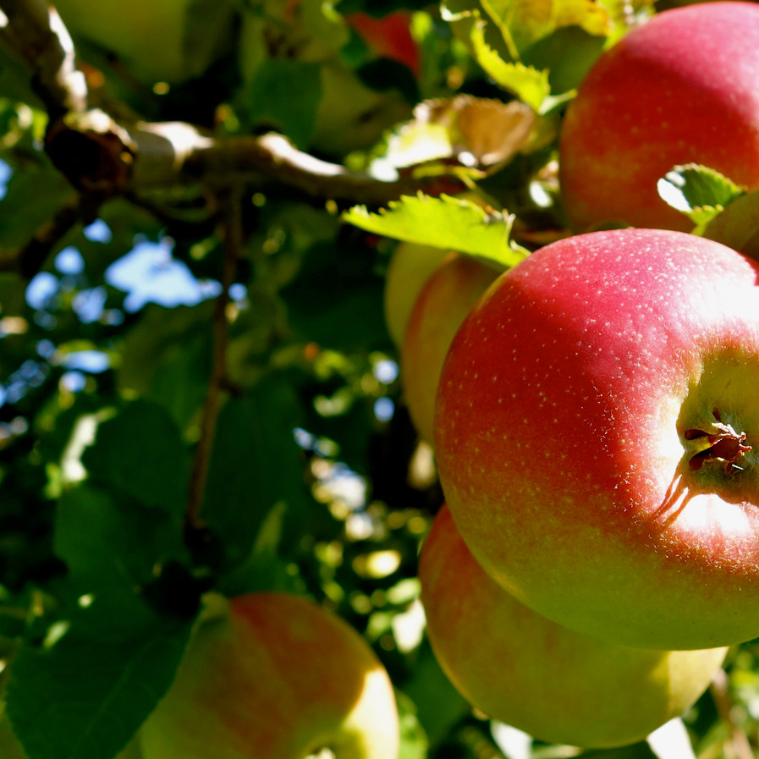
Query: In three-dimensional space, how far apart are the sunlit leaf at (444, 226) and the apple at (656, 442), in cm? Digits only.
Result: 6.2
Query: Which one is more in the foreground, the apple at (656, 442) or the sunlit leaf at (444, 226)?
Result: apple
